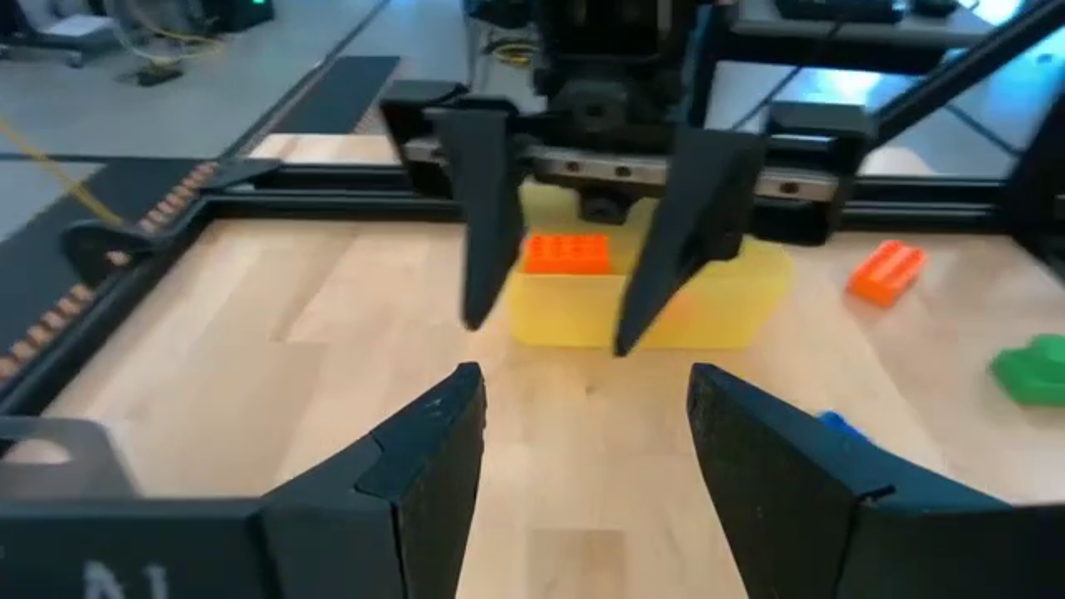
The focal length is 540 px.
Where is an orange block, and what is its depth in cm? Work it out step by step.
Location: (886, 275)
Endpoints: (870, 256), (906, 289)
Size in pixels = sqrt((906 - 870)**2 + (289 - 256)**2) = 49 px
Real size ~ 3.5 cm
Distance = focal length * real size / size in pixels = 540 * 3.5 / 49 = 38.6 cm
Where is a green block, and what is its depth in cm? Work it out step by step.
Location: (1025, 366)
Endpoints: (1027, 345), (1027, 403)
Size in pixels = 403 - 345 = 58 px
Real size ~ 3.6 cm
Distance = focal length * real size / size in pixels = 540 * 3.6 / 58 = 33.5 cm
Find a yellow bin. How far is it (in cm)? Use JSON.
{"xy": [559, 305], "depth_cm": 34.1}
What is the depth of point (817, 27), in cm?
74.8
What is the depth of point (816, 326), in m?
0.385
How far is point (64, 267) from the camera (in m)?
1.749
